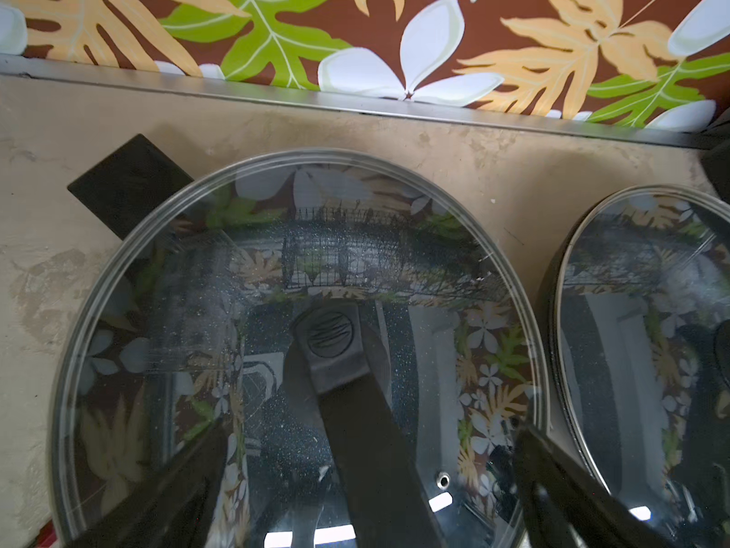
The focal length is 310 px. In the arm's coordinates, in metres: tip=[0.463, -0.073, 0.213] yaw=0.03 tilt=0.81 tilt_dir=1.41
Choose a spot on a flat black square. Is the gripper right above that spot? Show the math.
Flat black square: at (128, 184)
Where the gripper would land: (351, 420)
Offset right in the picture ~ -0.172 m
Offset up in the picture ~ 0.157 m
Picture right, in the arm's axes = (cos(yaw), sin(yaw)) = (cos(0.03), sin(0.03)) = (1.000, 0.030)
Picture up, in the arm's axes = (-sin(yaw), cos(yaw)) = (-0.030, 1.000)
Move = offset right * picture right + offset up * picture up = -0.172 * (1.000, 0.030) + 0.157 * (-0.030, 1.000) = (-0.177, 0.152) m
Goal = tip + move = (0.463, -0.073) + (-0.177, 0.152) = (0.286, 0.079) m
Length of the move = sqrt((-0.177)**2 + 0.152**2) = 0.233 m
Lined up (within 0.02 m)? 0.233 >= 0.02, so no
